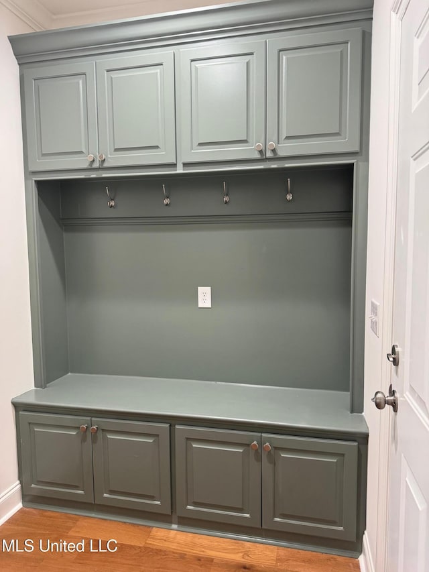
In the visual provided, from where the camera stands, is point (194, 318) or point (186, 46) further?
point (194, 318)

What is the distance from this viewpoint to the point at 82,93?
217 cm

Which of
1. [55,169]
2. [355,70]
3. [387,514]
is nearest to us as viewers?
[387,514]

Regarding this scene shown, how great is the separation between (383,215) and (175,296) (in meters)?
1.35

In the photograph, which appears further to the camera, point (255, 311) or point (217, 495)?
point (255, 311)

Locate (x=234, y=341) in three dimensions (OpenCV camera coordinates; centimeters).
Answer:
(12, 33, 244)

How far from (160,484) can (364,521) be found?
990 mm

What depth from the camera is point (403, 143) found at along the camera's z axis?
1.25 m

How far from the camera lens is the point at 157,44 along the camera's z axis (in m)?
2.06

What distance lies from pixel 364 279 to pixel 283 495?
1093 millimetres

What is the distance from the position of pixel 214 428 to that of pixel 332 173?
147cm

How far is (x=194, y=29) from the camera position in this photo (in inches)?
78.2

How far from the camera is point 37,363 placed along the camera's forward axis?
2420 millimetres

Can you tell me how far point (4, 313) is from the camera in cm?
220

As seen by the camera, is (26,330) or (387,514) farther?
(26,330)

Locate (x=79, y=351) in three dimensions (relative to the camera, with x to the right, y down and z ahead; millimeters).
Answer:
(-879, 423, 2674)

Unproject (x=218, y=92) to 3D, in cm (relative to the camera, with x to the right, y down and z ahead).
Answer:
(2, -94, 200)

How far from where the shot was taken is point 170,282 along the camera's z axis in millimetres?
2508

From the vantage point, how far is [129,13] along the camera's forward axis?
8.03 feet

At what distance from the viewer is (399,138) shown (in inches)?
51.9

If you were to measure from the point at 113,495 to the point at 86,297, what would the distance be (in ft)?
3.83

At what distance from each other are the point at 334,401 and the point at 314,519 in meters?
0.57

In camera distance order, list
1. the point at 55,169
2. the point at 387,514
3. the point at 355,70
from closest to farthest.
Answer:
the point at 387,514 < the point at 355,70 < the point at 55,169
